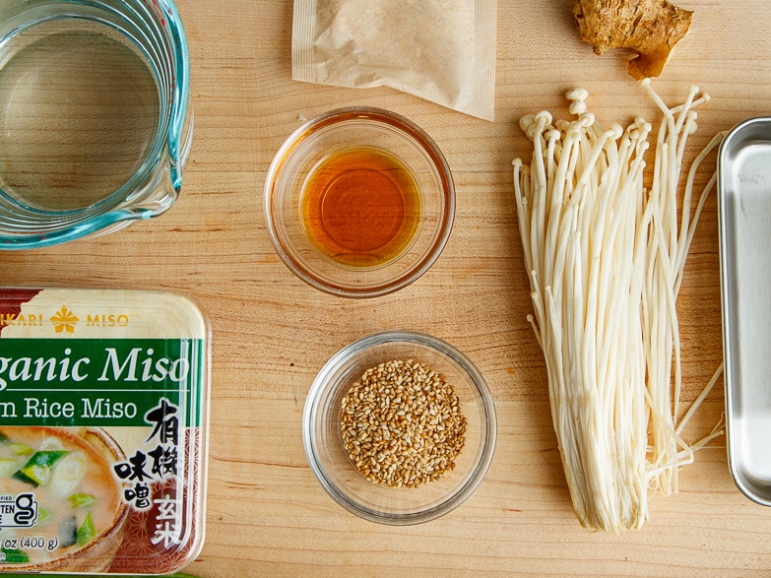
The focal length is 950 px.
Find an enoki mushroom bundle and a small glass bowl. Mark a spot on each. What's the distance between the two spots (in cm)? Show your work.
Enoki mushroom bundle: at (613, 298), depth ~ 36.2 cm
Small glass bowl: at (346, 468), depth ~ 36.9 cm
Difference in the image plane ~ 12.2 cm
Depth difference = 36.9 - 36.2 = 0.7 cm
Distance = sqrt(difference in the image plane**2 + depth difference**2) = sqrt(12.2**2 + 0.7**2) = 12.2 cm
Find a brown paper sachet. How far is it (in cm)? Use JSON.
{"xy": [399, 25], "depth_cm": 36.1}
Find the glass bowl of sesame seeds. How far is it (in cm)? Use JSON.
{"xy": [400, 427], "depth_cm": 36.1}
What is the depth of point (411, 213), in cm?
36.6
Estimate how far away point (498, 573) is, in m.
0.366
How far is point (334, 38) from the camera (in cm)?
36.2
